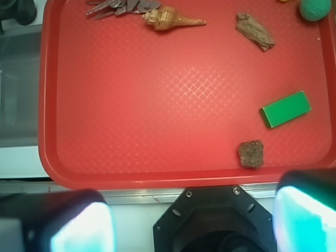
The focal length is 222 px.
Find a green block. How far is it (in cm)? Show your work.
Position in the image: (286, 109)
Edges: (263, 119), (307, 100)
Span in pixels = √((307 − 263)² + (119 − 100)²) = 48 px
True span ≈ 6.3 cm
Distance = focal length × true span / span in pixels = 222 × 6.3 / 48 = 29.1 cm
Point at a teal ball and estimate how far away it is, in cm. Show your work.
Position in the image: (314, 6)
Edges: (299, 5), (330, 5)
Span in pixels = 330 − 299 = 31 px
True span ≈ 4.1 cm
Distance = focal length × true span / span in pixels = 222 × 4.1 / 31 = 29.4 cm
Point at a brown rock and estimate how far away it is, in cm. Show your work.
Position in the image: (251, 154)
Edges: (250, 141), (250, 168)
Span in pixels = 168 − 141 = 27 px
True span ≈ 3.2 cm
Distance = focal length × true span / span in pixels = 222 × 3.2 / 27 = 26.3 cm
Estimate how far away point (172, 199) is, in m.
0.28
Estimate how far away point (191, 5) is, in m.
0.30
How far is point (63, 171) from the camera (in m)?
0.27
